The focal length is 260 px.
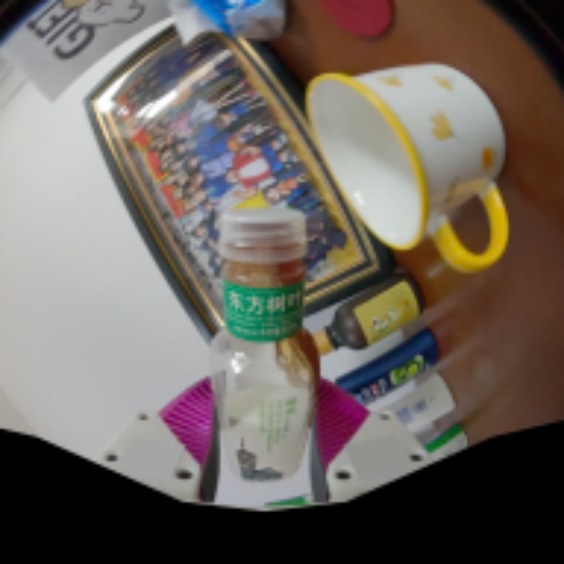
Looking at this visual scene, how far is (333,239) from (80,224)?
53.1 cm

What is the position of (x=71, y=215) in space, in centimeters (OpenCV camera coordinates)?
(-47.8, -15.1, 42.3)

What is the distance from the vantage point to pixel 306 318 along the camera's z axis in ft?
1.64

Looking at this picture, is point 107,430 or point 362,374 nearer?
point 362,374

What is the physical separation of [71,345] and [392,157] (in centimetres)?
78.1

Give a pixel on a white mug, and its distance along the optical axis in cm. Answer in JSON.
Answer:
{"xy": [406, 145], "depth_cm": 7.5}

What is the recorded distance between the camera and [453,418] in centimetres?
33.3

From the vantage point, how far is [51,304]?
475 mm

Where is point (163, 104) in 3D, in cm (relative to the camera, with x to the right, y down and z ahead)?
(-19.4, -29.9, 31.7)

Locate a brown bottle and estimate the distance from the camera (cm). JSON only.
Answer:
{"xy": [377, 315], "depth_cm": 32.0}

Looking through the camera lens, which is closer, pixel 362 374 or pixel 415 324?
pixel 362 374

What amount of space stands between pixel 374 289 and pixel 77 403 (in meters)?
0.92

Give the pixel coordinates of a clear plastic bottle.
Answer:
(268, 362)

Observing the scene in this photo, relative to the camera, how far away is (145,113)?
32.2 cm

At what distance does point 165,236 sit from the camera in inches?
15.50

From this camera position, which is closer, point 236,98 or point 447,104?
point 447,104

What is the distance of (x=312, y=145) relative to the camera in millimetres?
326

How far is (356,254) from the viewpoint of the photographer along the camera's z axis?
381 mm

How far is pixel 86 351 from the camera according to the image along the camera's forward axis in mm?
511

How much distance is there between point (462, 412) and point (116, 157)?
72.9 centimetres

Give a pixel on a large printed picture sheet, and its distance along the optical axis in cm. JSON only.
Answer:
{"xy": [215, 133], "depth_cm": 33.2}
